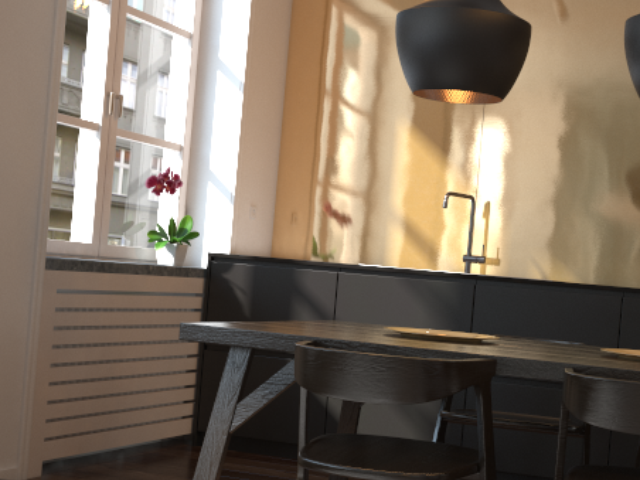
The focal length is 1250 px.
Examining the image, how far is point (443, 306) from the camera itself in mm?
5318

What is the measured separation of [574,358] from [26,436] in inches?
89.0

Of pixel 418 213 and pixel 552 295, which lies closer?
pixel 552 295

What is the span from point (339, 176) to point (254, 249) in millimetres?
561

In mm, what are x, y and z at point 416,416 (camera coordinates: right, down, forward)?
(416, 760, 5336)

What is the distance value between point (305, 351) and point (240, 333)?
407mm

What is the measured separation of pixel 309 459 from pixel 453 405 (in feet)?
7.54

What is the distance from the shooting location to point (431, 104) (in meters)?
6.13

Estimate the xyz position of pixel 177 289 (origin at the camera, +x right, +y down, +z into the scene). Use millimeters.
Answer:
(-619, 220, 5574)

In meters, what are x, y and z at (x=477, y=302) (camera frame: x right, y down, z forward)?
(0.67, 0.26, 5.26)

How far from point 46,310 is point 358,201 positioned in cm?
201

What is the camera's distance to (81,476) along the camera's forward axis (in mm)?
4793

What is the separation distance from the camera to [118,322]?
16.9 ft

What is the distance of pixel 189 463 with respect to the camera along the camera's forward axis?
526cm

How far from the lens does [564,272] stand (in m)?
5.82

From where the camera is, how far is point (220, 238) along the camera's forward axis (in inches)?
237

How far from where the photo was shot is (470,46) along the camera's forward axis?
3.60 meters

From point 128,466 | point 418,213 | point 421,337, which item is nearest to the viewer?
point 421,337

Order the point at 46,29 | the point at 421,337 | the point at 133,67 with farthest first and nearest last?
the point at 133,67 > the point at 46,29 > the point at 421,337

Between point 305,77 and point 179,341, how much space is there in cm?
157

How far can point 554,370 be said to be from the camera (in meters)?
3.04

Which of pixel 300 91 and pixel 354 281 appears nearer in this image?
pixel 354 281

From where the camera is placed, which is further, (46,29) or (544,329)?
(544,329)
